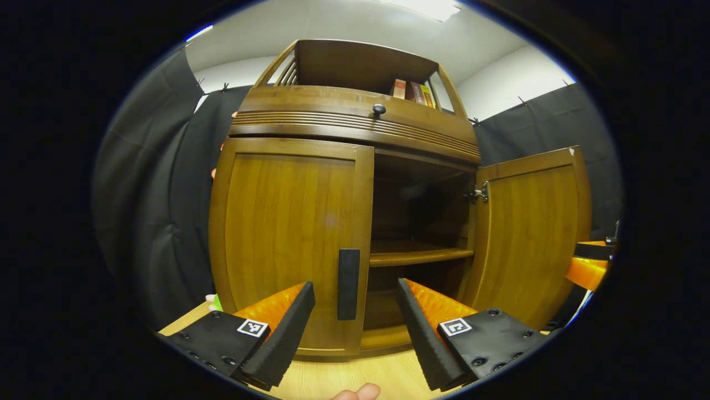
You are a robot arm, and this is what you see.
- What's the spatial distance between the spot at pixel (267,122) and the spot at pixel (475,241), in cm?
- 51.0 centimeters
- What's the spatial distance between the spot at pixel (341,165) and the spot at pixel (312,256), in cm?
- 17.0 centimeters
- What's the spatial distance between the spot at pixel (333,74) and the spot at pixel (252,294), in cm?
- 88.8 centimeters
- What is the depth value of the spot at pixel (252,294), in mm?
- 225 millimeters
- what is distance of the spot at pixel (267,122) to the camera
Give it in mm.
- 261 millimeters
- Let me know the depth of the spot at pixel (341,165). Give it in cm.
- 28.0 centimeters
